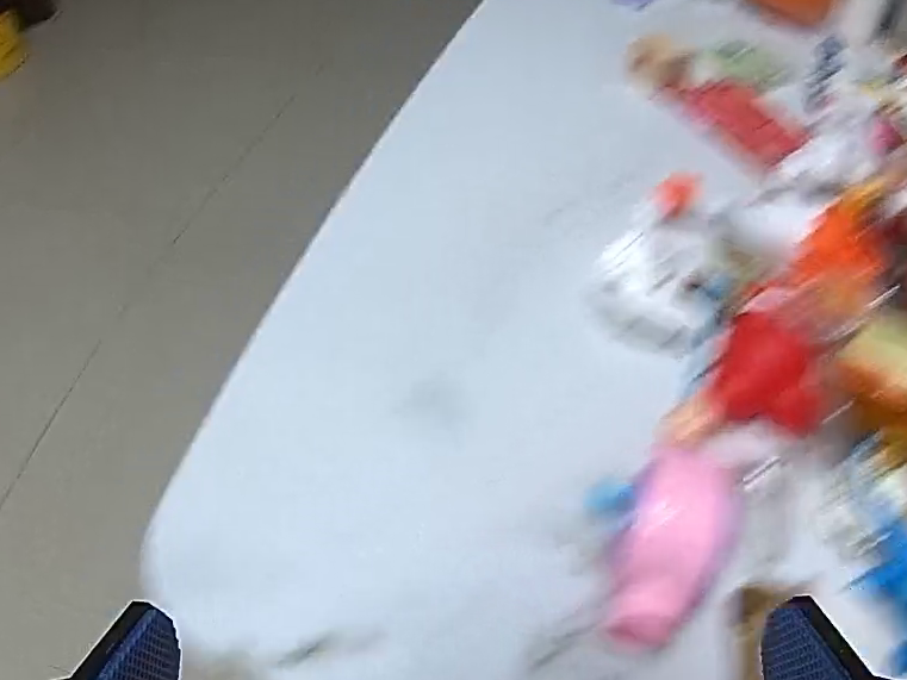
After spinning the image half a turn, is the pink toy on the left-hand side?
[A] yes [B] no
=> A
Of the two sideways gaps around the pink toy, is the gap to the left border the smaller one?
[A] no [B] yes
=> A
